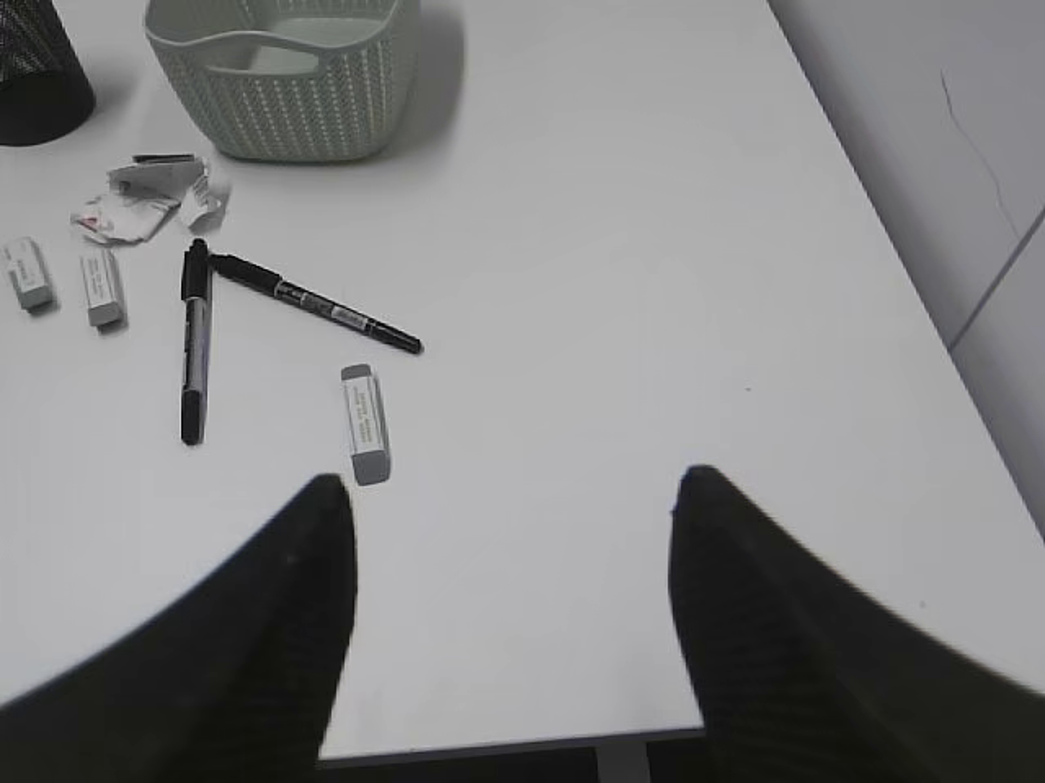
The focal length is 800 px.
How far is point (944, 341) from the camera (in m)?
0.466
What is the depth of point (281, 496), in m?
0.379
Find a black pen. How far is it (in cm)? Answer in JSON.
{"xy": [258, 278], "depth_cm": 45.5}
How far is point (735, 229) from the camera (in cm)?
48.9
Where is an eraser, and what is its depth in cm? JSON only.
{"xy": [23, 260], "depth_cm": 45.9}
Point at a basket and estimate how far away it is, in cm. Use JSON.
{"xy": [281, 80], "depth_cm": 46.3}
